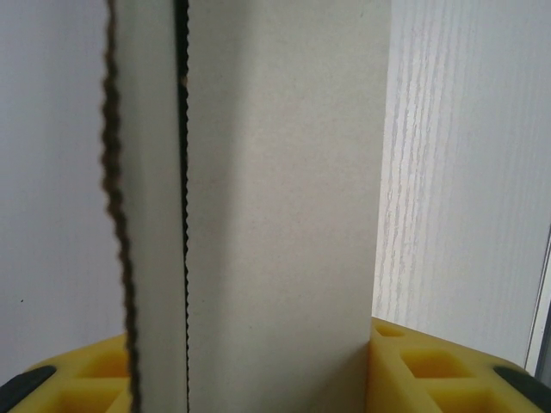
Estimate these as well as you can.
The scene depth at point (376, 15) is 2.4 inches.
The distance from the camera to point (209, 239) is 2.5 inches.
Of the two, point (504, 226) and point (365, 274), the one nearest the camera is point (365, 274).
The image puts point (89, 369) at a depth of 2.6 inches.
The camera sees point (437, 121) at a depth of 6.7 inches.
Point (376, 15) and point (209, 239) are 2.1 inches apart.
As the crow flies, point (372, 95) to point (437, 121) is 5.0 inches.
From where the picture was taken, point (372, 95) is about 2.5 inches away.
